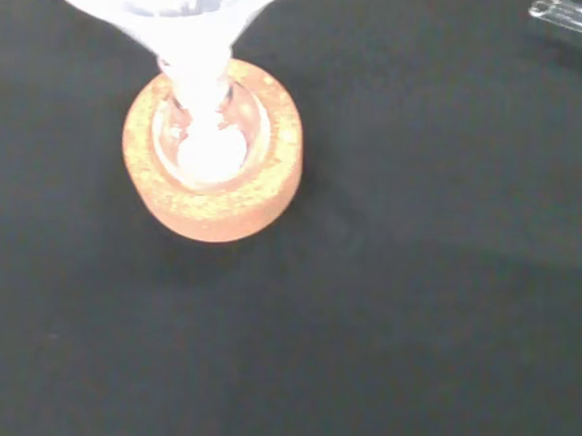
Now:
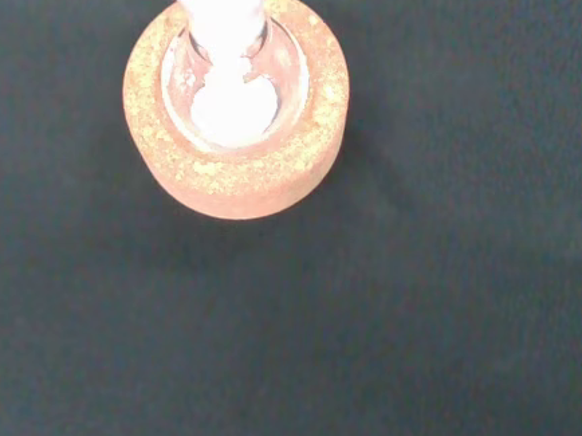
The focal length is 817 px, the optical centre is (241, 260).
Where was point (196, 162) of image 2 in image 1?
[185, 197]
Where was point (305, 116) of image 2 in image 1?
[268, 154]
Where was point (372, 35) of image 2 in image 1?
[318, 88]
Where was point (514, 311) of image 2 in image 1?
[449, 297]
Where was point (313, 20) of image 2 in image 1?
[268, 81]
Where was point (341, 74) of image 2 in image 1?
[293, 120]
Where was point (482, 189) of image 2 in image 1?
[416, 203]
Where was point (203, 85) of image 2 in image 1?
[186, 135]
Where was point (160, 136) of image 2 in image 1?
[155, 178]
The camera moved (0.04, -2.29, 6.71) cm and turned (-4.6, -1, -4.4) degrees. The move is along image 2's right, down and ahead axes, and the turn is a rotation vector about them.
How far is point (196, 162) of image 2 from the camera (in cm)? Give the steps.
Same point in image 1: (185, 197)
Lens distortion: small
With the camera's turn undone = (185, 197) rotated by (4.6, 1, 4.4) degrees = (206, 127)
Shift in y = 127 - 162 = -35 px
Pixels from centre = 127 - 260 = -133 px
Depth = (focal length * move down - pixels from centre * move ahead) / shift = (817 * (-2.29) - (-133) * 6.71) / (-35) = (-1870.93 - (-892.43)) / (-35) = -978.5 / (-35) = 28.0 cm
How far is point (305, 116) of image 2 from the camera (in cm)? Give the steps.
Same point in image 1: (268, 154)
Lens distortion: small
With the camera's turn undone = (268, 154) rotated by (4.6, 1, 4.4) degrees = (293, 89)
Shift in y = 89 - 116 = -27 px
Pixels from centre = 89 - 260 = -171 px
Depth = (focal length * move down - pixels from centre * move ahead) / shift = (817 * (-2.29) - (-171) * 6.71) / (-27) = (-1870.93 - (-1147.41)) / (-27) = -723.52 / (-27) = 26.8 cm
